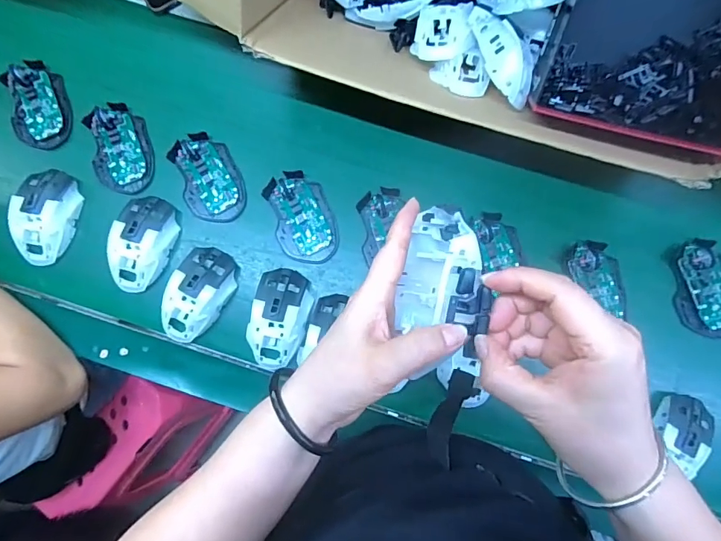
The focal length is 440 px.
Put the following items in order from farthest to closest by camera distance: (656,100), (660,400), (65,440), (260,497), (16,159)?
(65,440) → (16,159) → (660,400) → (656,100) → (260,497)

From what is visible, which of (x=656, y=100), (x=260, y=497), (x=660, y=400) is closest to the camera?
(x=260, y=497)

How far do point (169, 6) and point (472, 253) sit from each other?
57.0 cm

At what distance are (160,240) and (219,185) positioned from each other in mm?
97

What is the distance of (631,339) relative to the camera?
0.706 feet

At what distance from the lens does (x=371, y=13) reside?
51.4 centimetres

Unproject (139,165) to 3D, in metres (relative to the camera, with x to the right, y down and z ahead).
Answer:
(-0.278, -0.133, 0.559)

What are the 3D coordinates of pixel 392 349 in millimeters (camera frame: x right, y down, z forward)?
(18, 43, 242)

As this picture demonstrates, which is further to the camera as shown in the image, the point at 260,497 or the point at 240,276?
the point at 240,276

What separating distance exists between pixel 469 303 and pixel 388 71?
1.235 feet

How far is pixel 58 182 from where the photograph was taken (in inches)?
21.48

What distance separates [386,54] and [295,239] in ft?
0.810

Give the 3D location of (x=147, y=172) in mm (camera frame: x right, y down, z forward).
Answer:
(-268, -123, 559)

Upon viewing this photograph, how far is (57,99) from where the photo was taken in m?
0.575

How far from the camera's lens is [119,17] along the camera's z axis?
59.1cm

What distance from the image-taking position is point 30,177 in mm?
554

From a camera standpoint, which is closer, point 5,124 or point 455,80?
point 455,80

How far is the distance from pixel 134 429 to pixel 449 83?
780mm

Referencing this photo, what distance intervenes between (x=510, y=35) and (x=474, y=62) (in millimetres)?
50

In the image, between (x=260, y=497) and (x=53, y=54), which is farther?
(x=53, y=54)

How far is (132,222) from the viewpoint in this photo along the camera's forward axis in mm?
518

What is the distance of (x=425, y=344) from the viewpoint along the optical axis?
236mm

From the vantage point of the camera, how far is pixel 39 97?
569 mm
